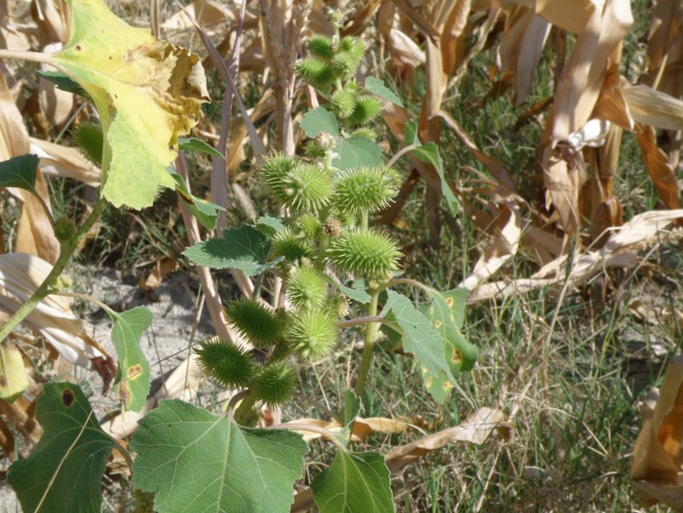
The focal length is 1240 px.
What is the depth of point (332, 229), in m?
0.459
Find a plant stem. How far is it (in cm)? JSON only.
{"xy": [368, 343], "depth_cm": 53.0}
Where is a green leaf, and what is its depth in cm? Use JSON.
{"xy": [421, 341], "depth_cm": 44.3}
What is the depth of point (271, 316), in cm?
45.9
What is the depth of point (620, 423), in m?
0.612
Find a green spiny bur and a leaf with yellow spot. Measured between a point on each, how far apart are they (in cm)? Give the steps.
Green spiny bur: pixel (365, 253), depth ≈ 45.6 cm
Leaf with yellow spot: pixel (452, 335), depth ≈ 55.7 cm
Gap across the image ≈ 5.5 cm
Depth gap = 55.7 − 45.6 = 10.1 cm
Straight-line distance = √(gap across the image² + depth gap²) = √(5.5² + 10.1²) = 11.5 cm
